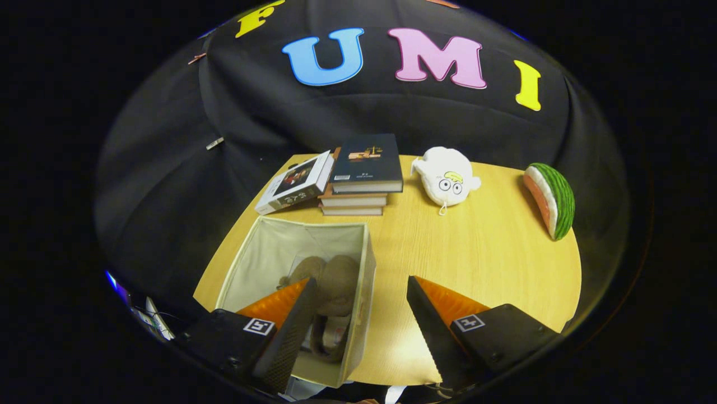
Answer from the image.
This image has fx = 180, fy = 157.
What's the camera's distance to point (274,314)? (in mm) 83 mm
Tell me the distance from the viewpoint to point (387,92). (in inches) 21.8 in
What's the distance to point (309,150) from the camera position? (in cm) 80.8 cm
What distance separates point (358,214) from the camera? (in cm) 48.7 cm
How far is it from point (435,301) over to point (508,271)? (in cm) 35.1 cm
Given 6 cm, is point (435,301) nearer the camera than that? no
